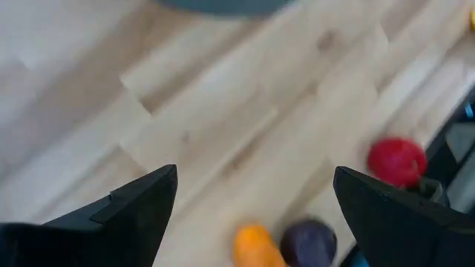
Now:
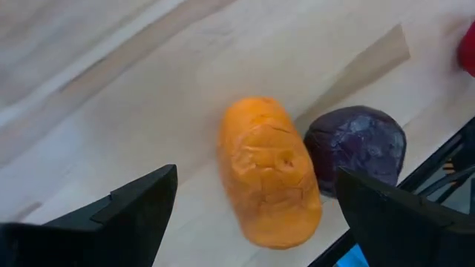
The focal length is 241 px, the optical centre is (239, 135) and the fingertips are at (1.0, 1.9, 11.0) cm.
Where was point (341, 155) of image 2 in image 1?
[300, 252]
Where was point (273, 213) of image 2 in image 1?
out of view
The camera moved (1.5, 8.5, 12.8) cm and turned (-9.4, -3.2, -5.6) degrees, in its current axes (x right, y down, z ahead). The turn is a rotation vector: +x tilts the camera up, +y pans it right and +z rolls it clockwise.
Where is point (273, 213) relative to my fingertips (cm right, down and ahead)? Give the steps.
Same point in image 1: out of view, so can't triangulate
Depth ≈ 11.8 cm
Right of the camera = (x − centre x) × depth / focal length = (273 − 239) × 11.8 / 241 = 1.7 cm
Down from the camera = (y − centre y) × depth / focal length = (213 − 135) × 11.8 / 241 = 3.8 cm
Offset = (right, down, depth) − fingertips = (1.7, 3.8, 11.8) − (1.0, 1.9, 11.0) = (0.7, 1.9, 0.8) cm
Between the fingers? no
